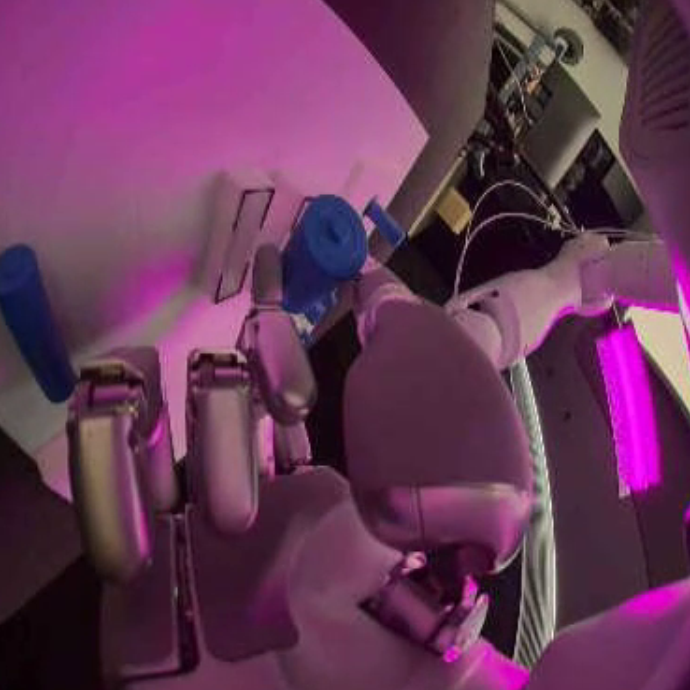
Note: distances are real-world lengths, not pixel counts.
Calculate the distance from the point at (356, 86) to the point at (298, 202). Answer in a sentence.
The distance separating the point at (356, 86) and the point at (298, 202) is roughly 0.067 m.
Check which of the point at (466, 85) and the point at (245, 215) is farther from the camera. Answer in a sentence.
From the camera's viewpoint, the farther of the point at (466, 85) and the point at (245, 215) is the point at (466, 85).
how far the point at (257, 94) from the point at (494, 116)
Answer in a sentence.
The point at (494, 116) lies at a distance from the point at (257, 94) of about 0.774 m.
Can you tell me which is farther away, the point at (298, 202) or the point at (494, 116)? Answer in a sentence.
Measured from the camera, the farther of the point at (298, 202) and the point at (494, 116) is the point at (494, 116).
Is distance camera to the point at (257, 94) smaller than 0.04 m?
no
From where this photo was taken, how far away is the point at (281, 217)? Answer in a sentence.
Looking through the camera, the point at (281, 217) is about 0.117 m away.
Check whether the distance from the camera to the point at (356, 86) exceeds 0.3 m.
no
